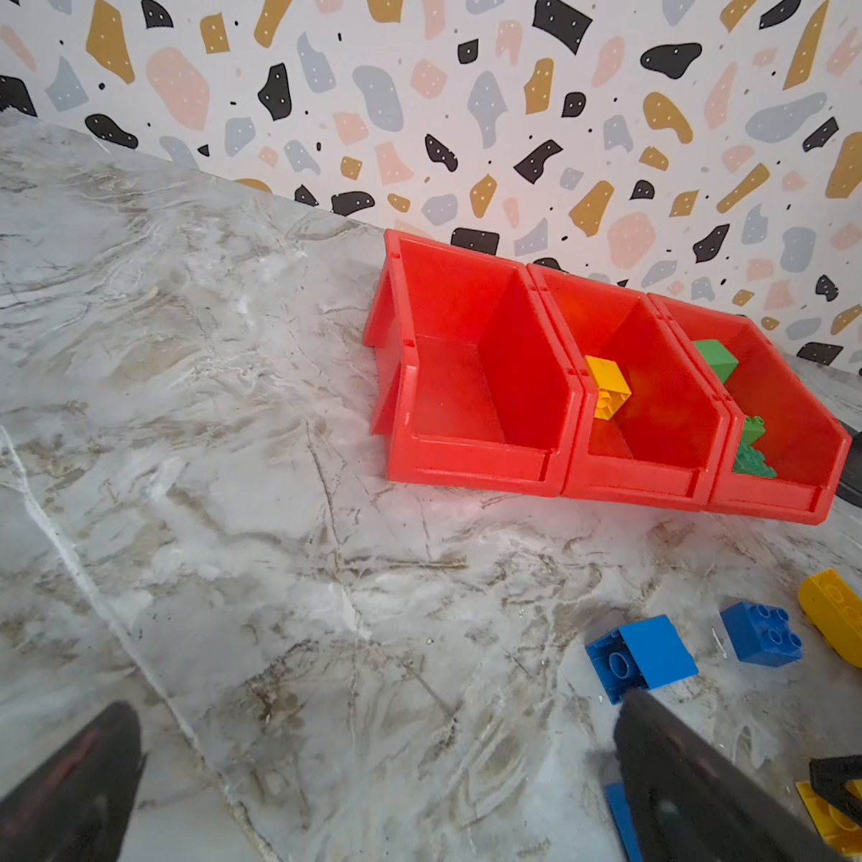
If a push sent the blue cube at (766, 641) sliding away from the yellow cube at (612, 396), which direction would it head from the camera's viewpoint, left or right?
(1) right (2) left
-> (1) right
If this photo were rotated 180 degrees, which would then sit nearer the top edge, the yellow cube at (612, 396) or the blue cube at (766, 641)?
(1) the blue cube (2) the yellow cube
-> (1) the blue cube
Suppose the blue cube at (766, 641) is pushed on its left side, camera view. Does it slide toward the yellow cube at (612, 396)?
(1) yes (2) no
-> (2) no
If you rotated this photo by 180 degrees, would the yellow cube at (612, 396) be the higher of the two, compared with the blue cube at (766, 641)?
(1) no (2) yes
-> (1) no
